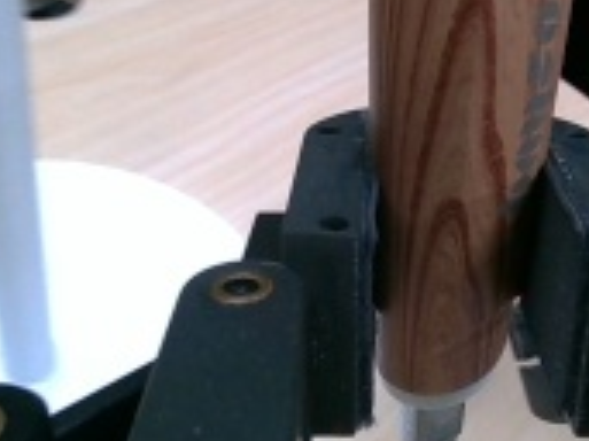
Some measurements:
[request] closest to cam between pixel (187, 74) and pixel (349, 263)?
[reply] pixel (349, 263)
[request] Tell me if pixel (153, 253) is farther away than pixel (449, 115). True or false?
[reply] true
[request] Does pixel (184, 415) or pixel (501, 418) sit farther from the camera?
[reply] pixel (501, 418)
